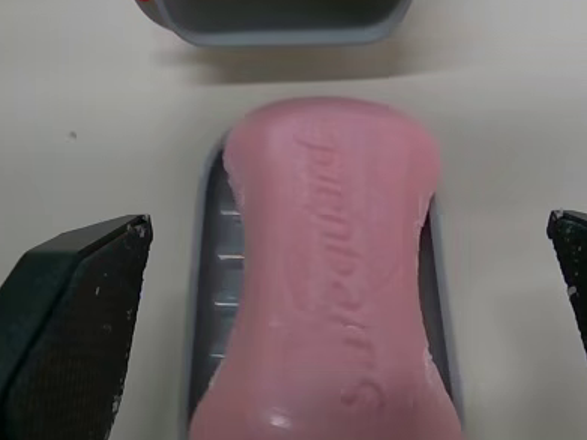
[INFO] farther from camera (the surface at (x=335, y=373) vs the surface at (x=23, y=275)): the surface at (x=335, y=373)
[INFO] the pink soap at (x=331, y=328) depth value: 97 mm
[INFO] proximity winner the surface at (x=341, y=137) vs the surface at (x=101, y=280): the surface at (x=101, y=280)
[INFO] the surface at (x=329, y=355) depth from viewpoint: 95 mm
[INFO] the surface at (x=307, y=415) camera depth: 90 mm
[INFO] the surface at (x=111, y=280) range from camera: 82 mm
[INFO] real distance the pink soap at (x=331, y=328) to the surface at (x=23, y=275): 48 mm
